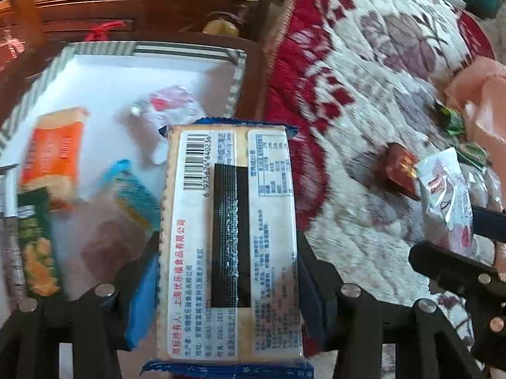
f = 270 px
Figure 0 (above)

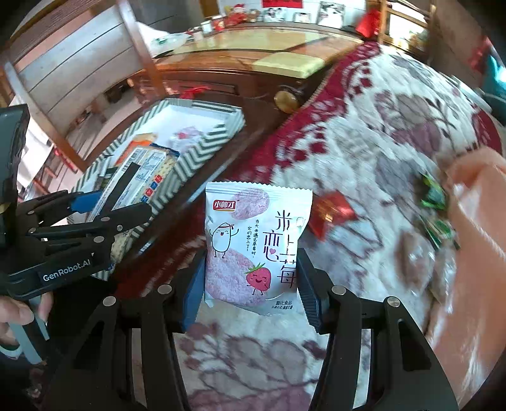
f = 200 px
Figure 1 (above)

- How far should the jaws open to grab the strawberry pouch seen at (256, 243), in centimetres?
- 5.2 centimetres
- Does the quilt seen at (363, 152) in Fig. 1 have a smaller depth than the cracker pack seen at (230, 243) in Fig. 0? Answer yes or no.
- no
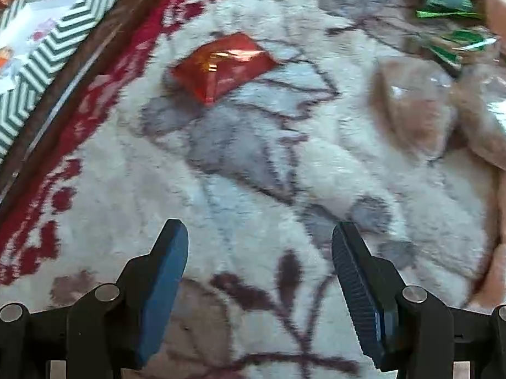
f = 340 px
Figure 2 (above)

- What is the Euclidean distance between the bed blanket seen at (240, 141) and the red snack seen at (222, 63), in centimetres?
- 5.4 centimetres
